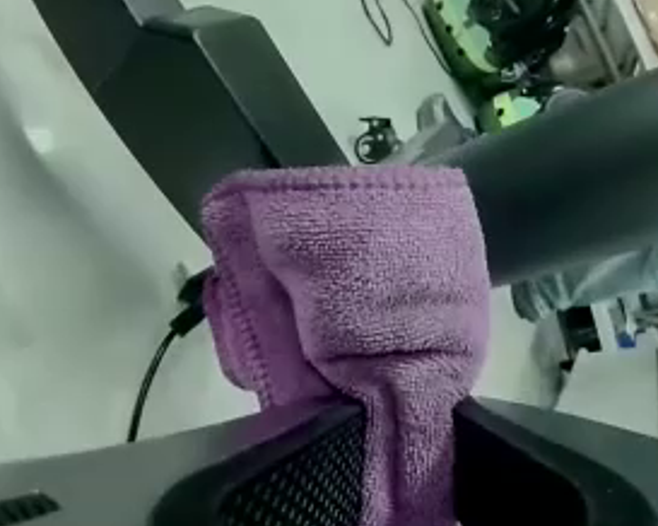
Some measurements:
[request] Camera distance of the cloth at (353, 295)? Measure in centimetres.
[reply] Seen from the camera, the cloth at (353, 295) lies at a depth of 9.1 cm.
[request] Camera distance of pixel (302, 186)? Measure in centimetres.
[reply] Seen from the camera, pixel (302, 186) lies at a depth of 9.1 cm.
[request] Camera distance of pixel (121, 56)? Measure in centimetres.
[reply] Seen from the camera, pixel (121, 56) lies at a depth of 11.5 cm.
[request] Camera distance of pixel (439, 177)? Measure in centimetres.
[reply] Seen from the camera, pixel (439, 177) lies at a depth of 8.8 cm.
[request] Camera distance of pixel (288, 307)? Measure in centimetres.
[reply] Seen from the camera, pixel (288, 307) lies at a depth of 10.8 cm.
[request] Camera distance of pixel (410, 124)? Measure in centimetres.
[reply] Seen from the camera, pixel (410, 124) lies at a depth of 57.3 cm.
